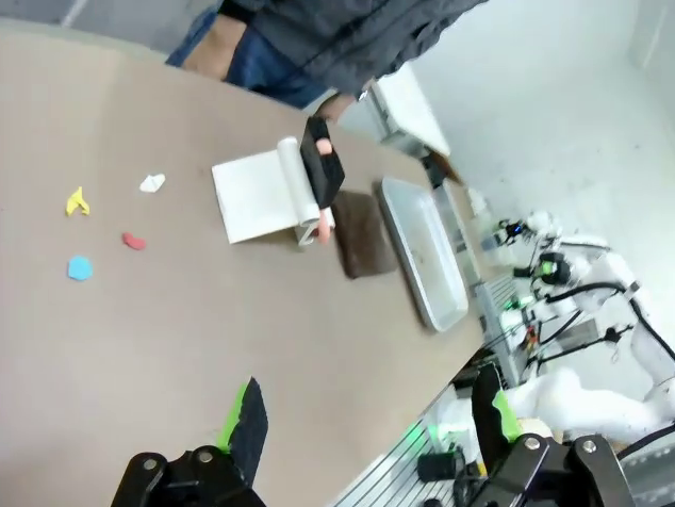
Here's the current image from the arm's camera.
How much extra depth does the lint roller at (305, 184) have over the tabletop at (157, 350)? approximately 13.0 cm
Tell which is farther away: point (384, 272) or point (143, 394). point (384, 272)
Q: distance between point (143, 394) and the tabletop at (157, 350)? approximately 4.4 cm
